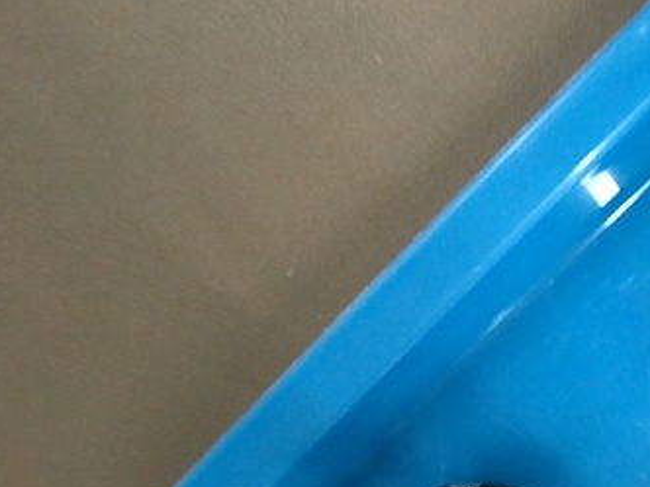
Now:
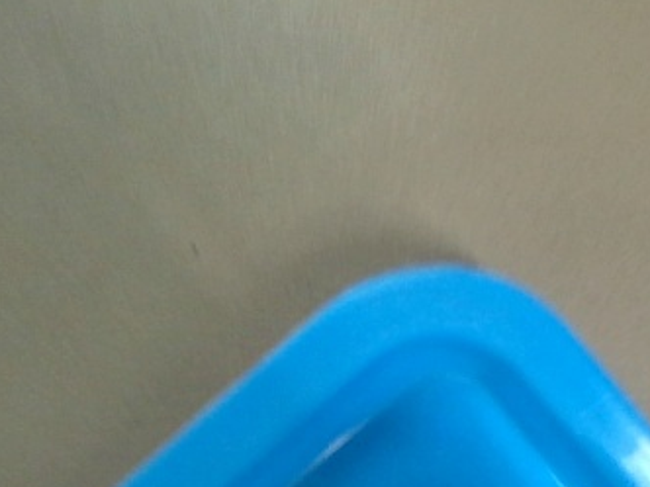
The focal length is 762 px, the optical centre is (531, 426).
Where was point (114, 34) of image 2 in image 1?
out of view
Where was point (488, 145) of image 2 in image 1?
out of view
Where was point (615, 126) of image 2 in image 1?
out of view
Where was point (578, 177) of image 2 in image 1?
out of view
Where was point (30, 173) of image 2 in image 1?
out of view
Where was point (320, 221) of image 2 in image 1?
out of view
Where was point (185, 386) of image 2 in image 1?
[501, 95]
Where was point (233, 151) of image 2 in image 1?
out of view
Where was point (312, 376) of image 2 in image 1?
out of view
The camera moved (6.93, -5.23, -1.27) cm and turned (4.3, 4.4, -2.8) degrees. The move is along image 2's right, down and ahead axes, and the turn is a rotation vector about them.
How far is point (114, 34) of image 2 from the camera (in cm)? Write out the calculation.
In image 1: out of view, so can't triangulate
Estimated depth ≈ 17.5 cm
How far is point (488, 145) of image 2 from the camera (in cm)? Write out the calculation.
In image 1: out of view, so can't triangulate
Estimated depth ≈ 18.4 cm
